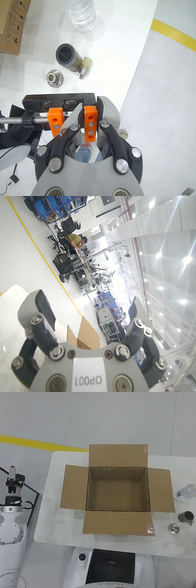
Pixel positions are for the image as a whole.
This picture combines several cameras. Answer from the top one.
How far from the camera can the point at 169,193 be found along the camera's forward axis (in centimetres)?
86.5

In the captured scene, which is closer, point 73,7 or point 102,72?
point 73,7

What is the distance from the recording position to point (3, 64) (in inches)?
11.77

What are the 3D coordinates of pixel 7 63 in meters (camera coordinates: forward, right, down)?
(0.297, -0.339, -0.132)

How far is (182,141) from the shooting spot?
0.846 meters

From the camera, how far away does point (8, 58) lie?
0.294 m

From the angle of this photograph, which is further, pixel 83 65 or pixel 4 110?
pixel 4 110

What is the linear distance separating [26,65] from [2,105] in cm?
63.4

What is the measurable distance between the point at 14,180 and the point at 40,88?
1.437 m

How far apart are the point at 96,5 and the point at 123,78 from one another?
24.0 centimetres

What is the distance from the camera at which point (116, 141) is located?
0.074 meters

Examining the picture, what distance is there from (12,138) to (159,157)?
3.990ft

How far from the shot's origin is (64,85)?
0.287m

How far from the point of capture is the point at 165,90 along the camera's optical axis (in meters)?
0.840

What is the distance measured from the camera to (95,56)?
271 millimetres

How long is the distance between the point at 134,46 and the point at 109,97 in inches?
6.55

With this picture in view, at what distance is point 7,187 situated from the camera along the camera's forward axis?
92.9cm

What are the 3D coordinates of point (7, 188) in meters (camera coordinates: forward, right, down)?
(0.934, -1.163, 1.178)

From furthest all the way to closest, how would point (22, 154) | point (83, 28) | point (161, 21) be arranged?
point (161, 21)
point (22, 154)
point (83, 28)

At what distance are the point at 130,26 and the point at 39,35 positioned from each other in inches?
11.53

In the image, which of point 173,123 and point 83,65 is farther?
point 173,123

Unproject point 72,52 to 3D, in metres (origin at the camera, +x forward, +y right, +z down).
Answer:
(0.204, -0.060, -0.105)

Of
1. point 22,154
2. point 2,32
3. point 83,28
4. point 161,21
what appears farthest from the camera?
point 161,21
